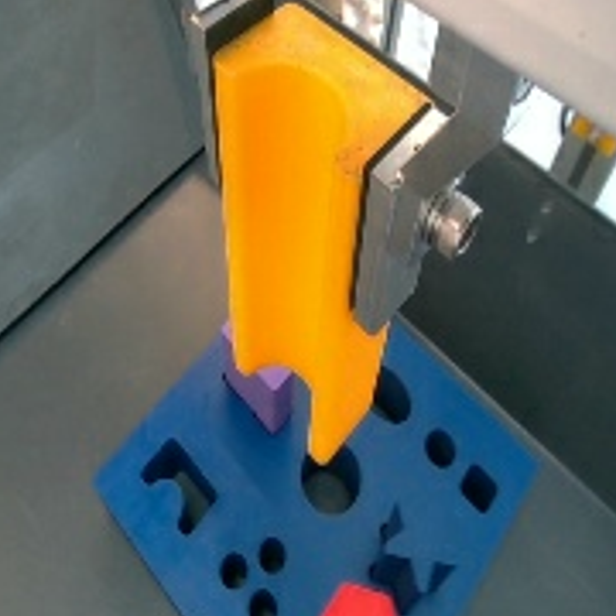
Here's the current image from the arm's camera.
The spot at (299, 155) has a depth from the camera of 14.4 cm.
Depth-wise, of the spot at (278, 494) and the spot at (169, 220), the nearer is the spot at (278, 494).
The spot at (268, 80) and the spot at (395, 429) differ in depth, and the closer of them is the spot at (268, 80).
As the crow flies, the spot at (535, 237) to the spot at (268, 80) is 32.2 cm.
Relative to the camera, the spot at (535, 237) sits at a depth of 40.2 cm.
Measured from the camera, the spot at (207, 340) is 47.7 cm away.
